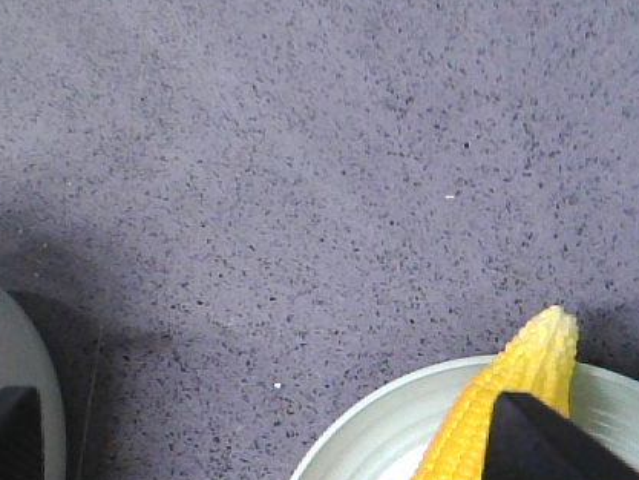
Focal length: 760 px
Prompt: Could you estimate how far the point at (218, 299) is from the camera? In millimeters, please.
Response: 384mm from the camera.

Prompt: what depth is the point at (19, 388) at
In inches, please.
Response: About 4.3in from the camera.

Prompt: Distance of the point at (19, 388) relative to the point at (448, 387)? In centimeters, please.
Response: ~21.7cm

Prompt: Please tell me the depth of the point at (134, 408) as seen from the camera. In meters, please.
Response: Estimated at 0.379m.

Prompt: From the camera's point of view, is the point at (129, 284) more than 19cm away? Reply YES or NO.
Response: YES

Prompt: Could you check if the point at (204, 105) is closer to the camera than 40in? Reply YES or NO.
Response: YES

